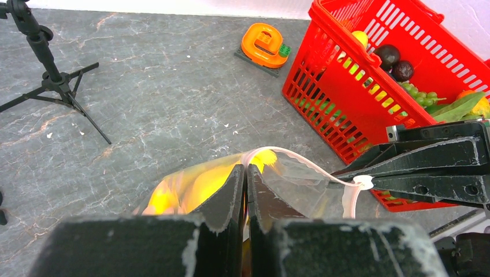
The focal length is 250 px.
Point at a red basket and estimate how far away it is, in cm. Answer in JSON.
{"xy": [346, 96], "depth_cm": 47.1}
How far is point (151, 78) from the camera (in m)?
0.54
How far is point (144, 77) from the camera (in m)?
0.53
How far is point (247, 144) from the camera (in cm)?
53.0
